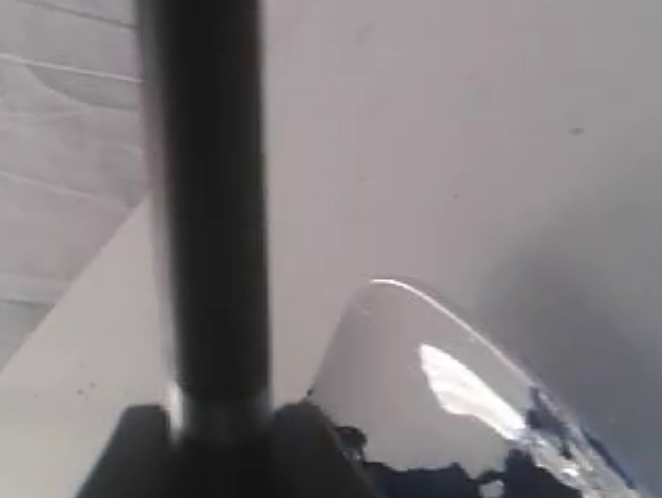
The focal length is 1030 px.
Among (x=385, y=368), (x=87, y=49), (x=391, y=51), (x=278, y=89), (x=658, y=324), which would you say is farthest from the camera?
(x=87, y=49)

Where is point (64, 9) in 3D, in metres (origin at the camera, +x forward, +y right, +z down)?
(0.563, -0.149, -0.134)

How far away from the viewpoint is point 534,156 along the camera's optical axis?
1.036 feet

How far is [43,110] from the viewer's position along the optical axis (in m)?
0.65

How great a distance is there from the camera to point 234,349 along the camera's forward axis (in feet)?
0.30

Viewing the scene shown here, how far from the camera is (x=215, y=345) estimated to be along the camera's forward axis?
92mm

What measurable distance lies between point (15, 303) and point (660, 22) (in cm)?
77.4

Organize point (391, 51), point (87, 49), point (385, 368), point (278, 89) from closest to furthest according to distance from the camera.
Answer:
point (385, 368) → point (391, 51) → point (278, 89) → point (87, 49)

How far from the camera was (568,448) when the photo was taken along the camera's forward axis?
0.878 feet

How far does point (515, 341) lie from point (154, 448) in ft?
0.71

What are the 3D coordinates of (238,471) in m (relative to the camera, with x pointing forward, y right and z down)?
(0.098, -0.009, 0.021)

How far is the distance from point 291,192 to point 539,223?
0.15 meters

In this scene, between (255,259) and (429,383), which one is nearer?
(255,259)

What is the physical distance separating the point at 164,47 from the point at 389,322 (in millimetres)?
258

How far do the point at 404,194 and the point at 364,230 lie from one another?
2.6 centimetres

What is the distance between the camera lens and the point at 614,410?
10.78 inches

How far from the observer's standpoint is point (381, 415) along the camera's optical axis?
1.122 feet

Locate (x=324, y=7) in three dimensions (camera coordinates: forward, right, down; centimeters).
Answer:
(44.8, -0.3, -10.5)

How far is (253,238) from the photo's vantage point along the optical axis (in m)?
0.09

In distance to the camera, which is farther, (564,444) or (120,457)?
(564,444)

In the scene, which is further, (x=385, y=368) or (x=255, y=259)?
(x=385, y=368)

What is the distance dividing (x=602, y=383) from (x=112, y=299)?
0.38 metres

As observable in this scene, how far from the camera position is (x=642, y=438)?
0.27 m
